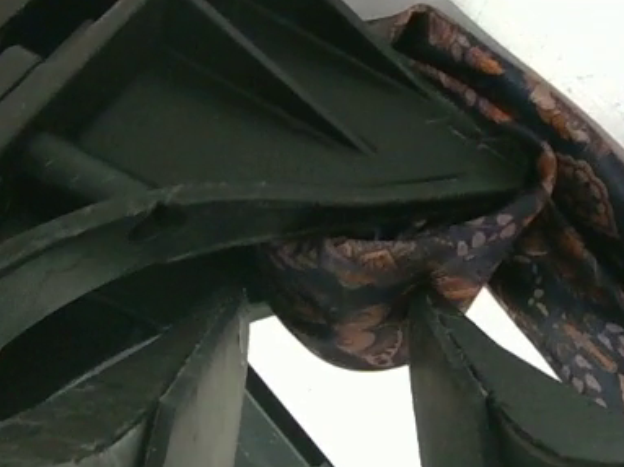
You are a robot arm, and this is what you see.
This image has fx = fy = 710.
Q1. How far is the spot at pixel <533, 137> from me, looking through this camera, in cm? No need to be exact. Number only.
A1. 14

Q2. What's the z-distance of the spot at pixel <132, 215> from the camera, in cm? No need to be exact. Number only.
A2. 11

Q3. Guess how far the bunched fabric located at <618, 313> is from the lens. (Unit: cm) No need to be exact. Number only.
A3. 14

Q4. Report the depth value at the spot at pixel <500, 319>. (Unit: cm) No need to be exact. Number only.
A4. 19

Q5. Kindly provide the distance between the spot at pixel <460, 253> and the spot at pixel <132, 215>. (Unit: cm) No need to be exact. Number only.
A5. 6

Q6. In this picture, how far from the camera is the spot at pixel <491, 462>, in cm? No need to be exact. Number only.
A6. 7

Q7. In this image, which is closer: the spot at pixel <183, 357> or the spot at pixel <460, 253>?
A7. spot at pixel <183, 357>

